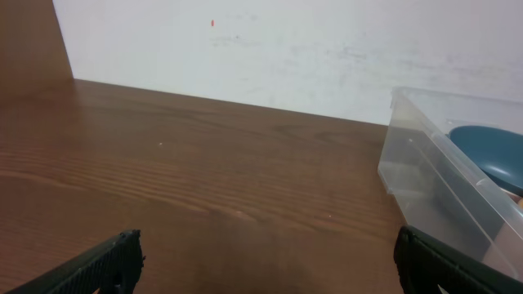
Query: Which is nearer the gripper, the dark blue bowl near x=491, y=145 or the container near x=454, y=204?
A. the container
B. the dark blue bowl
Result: A.
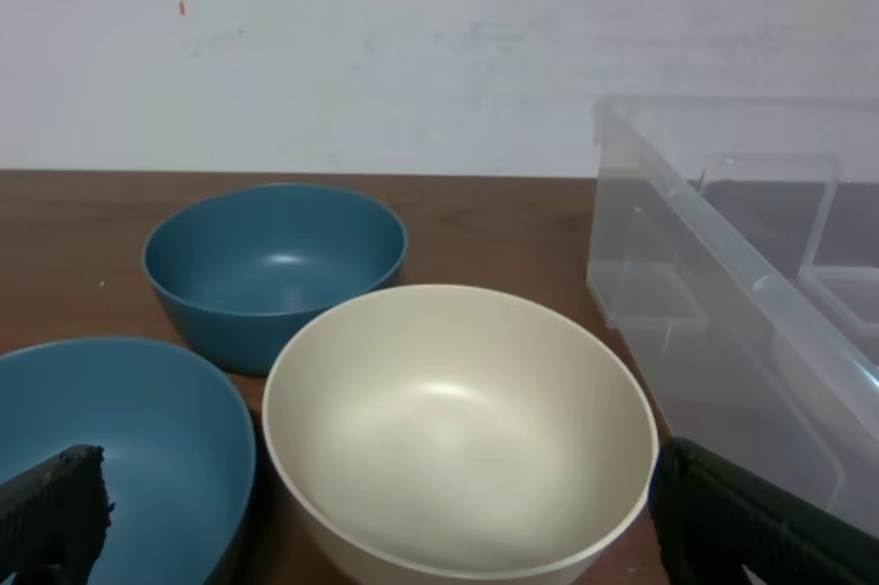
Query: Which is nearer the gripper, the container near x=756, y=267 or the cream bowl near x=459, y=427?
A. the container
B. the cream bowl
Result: A.
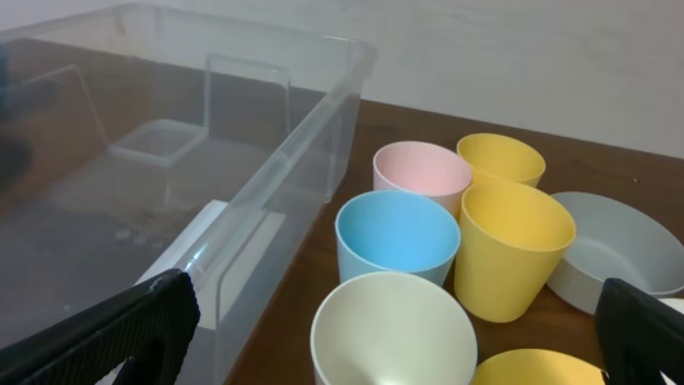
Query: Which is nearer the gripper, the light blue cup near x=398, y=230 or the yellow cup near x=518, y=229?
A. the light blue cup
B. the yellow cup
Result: A.
